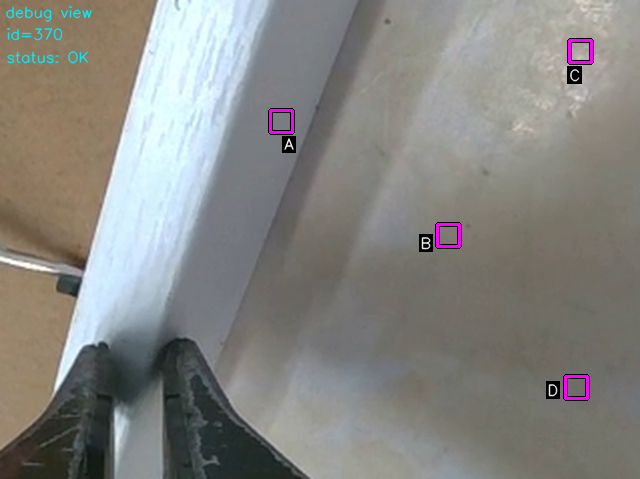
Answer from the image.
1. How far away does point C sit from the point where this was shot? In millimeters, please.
121 mm
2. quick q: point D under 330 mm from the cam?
yep
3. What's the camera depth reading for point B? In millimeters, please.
137 mm
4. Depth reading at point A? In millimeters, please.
132 mm
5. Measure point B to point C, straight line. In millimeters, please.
33 mm
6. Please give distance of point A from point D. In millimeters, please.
58 mm
